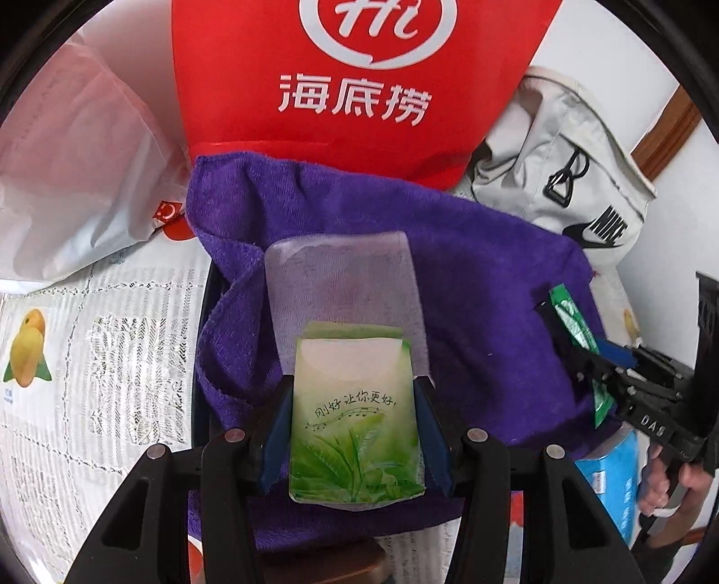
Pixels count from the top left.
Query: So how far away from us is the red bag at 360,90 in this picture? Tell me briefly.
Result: 0.128 m or so.
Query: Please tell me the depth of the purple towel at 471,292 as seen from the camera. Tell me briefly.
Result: Looks like 0.199 m.
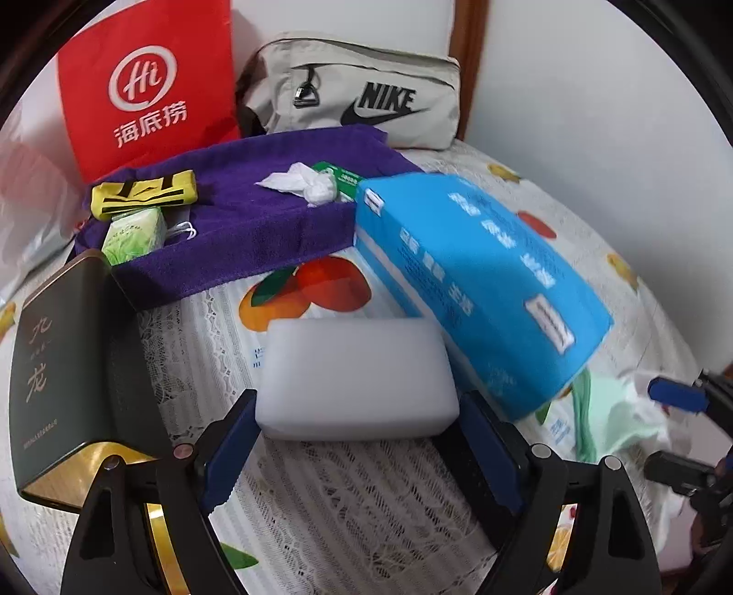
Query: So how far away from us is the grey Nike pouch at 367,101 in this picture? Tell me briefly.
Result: 0.290 m or so.
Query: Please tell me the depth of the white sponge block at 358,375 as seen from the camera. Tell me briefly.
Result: Looks like 0.108 m.
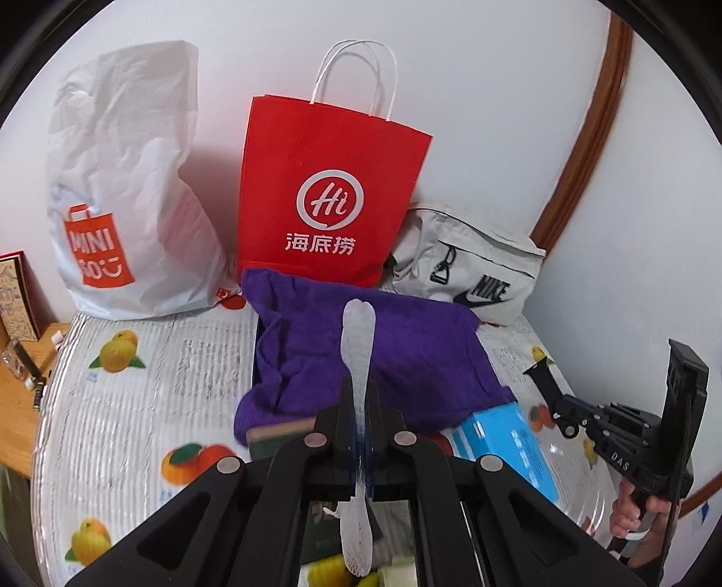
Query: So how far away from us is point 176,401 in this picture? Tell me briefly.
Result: 0.245 m or so.
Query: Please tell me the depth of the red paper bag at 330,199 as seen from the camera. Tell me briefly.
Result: Looks like 0.326 m.
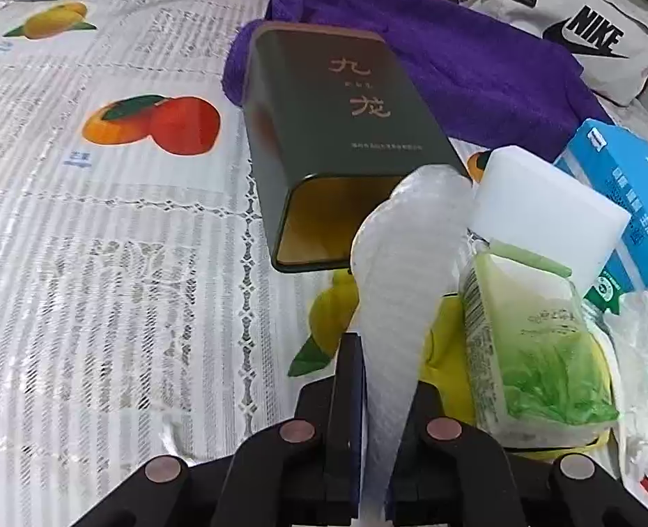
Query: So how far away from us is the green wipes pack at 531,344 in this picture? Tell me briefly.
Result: 0.133 m or so.
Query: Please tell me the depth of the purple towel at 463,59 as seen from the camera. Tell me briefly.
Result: Looks like 0.370 m.
